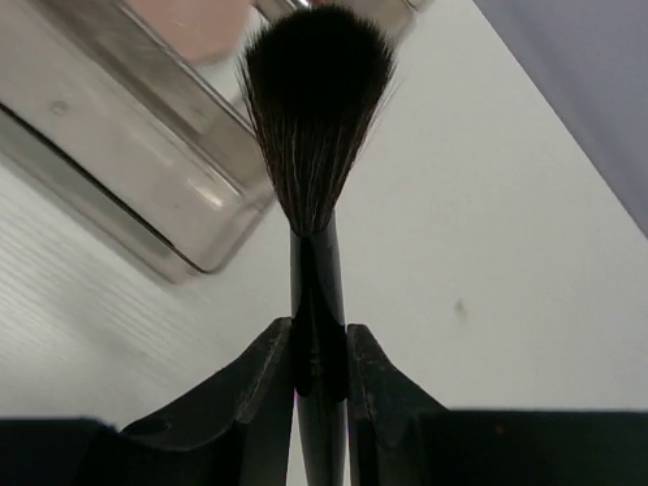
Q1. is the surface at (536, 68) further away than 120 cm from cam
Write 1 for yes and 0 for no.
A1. 0

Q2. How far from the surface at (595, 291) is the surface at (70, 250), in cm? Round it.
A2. 49

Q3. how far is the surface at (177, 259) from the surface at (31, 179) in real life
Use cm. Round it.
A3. 8

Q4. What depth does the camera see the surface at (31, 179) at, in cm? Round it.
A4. 27

